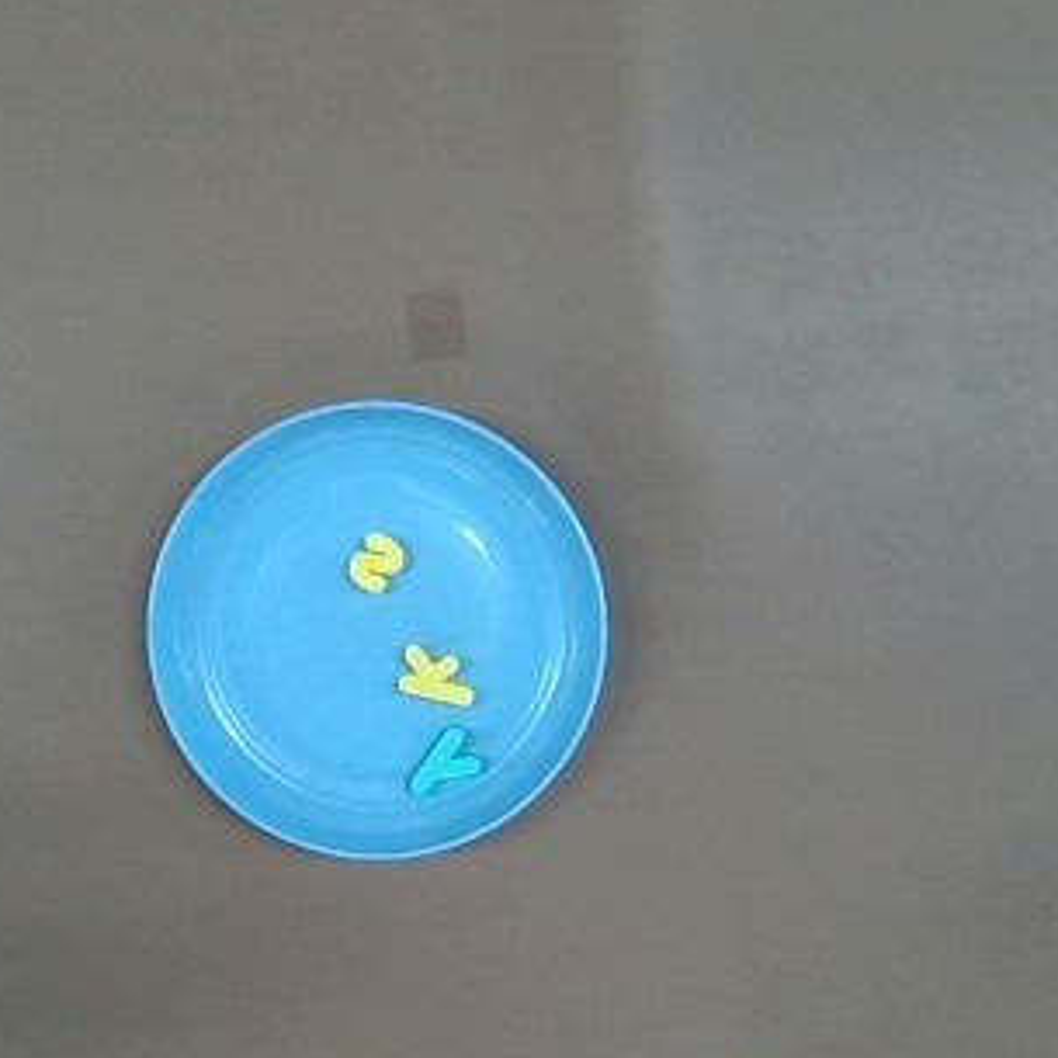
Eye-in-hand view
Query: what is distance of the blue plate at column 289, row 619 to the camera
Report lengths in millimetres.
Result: Roughly 595 mm.
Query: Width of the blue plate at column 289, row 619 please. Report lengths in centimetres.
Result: It's about 19.8 cm across.
